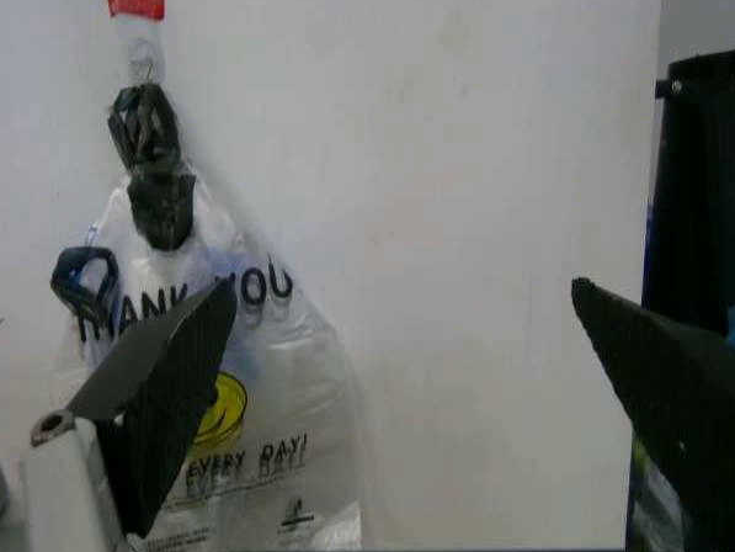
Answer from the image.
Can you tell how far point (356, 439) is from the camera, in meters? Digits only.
0.470
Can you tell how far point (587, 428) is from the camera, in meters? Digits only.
0.459
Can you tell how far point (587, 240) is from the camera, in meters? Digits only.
0.420
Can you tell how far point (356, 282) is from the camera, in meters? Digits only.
0.437
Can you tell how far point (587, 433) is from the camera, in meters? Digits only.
0.460
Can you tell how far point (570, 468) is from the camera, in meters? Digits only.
0.469
